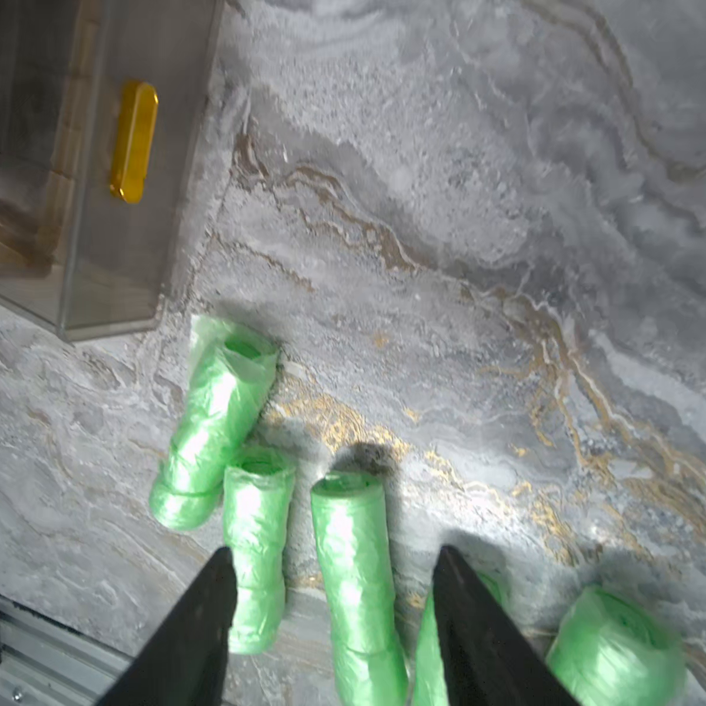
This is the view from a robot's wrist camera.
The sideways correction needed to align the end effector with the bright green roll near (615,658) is one hundred four millimetres to the right.
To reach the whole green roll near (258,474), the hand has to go left.
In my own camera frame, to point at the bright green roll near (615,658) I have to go down.
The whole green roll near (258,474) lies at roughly two hundred five millimetres from the camera.
